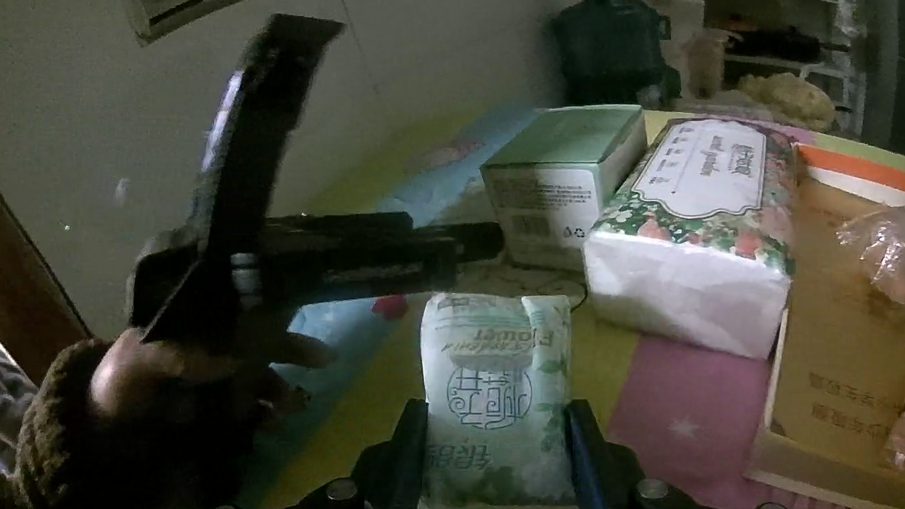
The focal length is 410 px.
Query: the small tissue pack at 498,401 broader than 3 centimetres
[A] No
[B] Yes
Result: [B]
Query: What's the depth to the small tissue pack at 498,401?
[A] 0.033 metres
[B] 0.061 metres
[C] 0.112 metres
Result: [C]
